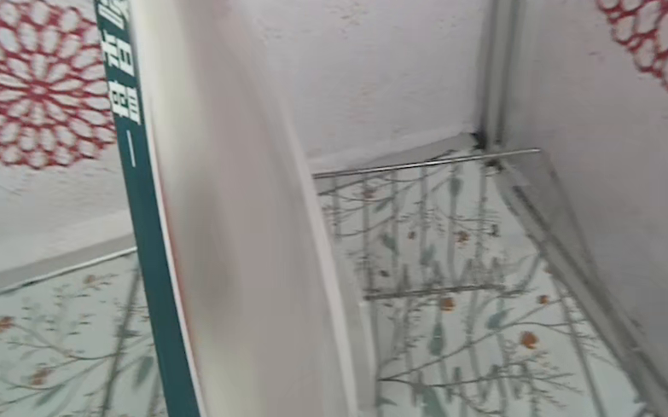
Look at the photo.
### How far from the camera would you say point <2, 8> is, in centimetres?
45.7 cm

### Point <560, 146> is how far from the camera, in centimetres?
59.7 cm

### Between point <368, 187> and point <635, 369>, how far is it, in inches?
11.5 in

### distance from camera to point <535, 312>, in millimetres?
513 mm

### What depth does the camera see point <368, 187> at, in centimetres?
62.8 cm

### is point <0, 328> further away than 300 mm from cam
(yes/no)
yes

